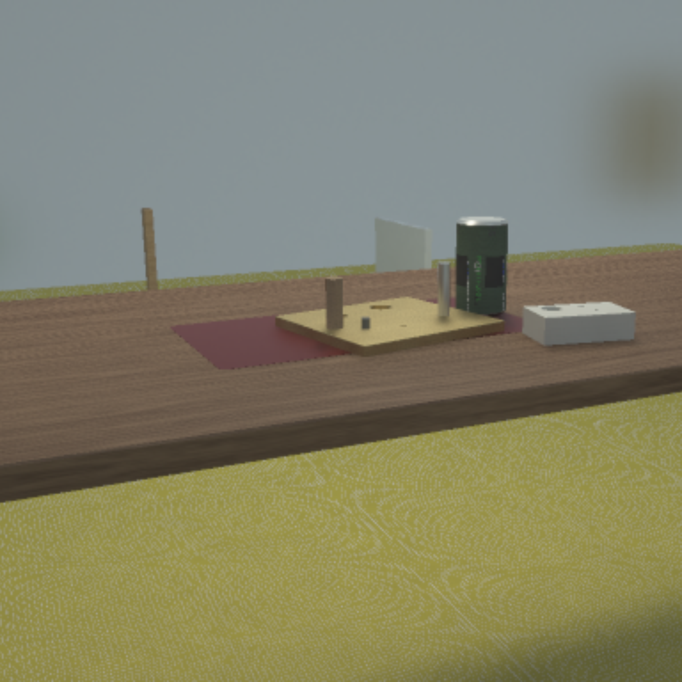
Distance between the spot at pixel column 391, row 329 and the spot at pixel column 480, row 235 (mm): 186
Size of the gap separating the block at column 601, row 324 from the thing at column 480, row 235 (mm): 89
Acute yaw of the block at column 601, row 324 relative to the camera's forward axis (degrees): 79
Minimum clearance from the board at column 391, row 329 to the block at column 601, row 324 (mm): 23
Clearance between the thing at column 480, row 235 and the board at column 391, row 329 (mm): 14
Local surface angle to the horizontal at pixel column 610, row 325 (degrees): 90
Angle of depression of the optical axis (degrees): 14
